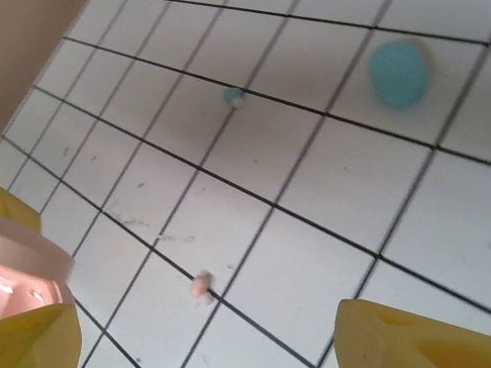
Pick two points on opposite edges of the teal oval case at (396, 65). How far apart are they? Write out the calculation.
Real size ≈ 6.2 cm
Edge pixels: (384, 43), (417, 103)
Size in the image = sqrt((417 - 384)^2 + (103 - 43)^2) = 68 px
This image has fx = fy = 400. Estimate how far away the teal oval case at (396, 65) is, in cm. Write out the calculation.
Depth = focal length * real size / size in the image = 400 * 6.2 / 68 = 36.5 cm
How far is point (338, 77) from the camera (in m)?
0.389
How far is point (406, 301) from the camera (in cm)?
29.2
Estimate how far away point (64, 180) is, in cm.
54.7
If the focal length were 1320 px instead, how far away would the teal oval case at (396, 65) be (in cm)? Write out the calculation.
Depth = focal length * real size / size in the image = 1320 * 6.2 / 68 = 120.4 cm
